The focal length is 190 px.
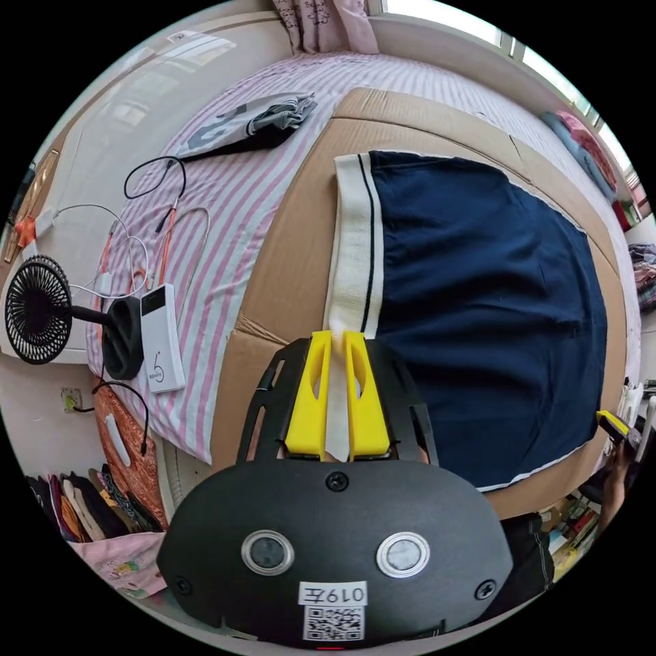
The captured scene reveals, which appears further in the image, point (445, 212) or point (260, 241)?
point (260, 241)

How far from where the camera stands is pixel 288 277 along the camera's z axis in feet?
1.486

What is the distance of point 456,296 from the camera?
37.7 centimetres

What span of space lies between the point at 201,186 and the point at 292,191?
0.462m

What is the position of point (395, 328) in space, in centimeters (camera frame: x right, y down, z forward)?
(13.9, -1.3, 40.3)

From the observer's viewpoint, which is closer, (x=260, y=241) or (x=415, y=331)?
(x=415, y=331)

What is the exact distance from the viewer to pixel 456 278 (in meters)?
0.378

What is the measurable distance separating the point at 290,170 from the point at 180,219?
476 mm

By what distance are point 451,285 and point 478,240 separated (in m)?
0.171

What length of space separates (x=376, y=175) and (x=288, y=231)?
309mm

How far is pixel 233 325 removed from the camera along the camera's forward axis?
48.6 cm

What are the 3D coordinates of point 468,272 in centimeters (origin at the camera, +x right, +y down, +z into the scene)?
(32.2, -14.4, 37.3)

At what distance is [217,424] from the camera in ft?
1.462

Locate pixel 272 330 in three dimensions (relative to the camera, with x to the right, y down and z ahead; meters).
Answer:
(-0.142, -0.009, 0.444)

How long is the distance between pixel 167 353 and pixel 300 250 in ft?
1.684

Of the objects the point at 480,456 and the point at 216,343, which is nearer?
the point at 480,456

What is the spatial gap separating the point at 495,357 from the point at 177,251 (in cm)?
102.6

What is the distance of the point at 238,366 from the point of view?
17.54 inches

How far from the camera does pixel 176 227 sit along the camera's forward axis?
0.537 metres

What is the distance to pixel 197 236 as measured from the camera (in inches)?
20.64

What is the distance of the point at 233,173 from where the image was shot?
536 millimetres
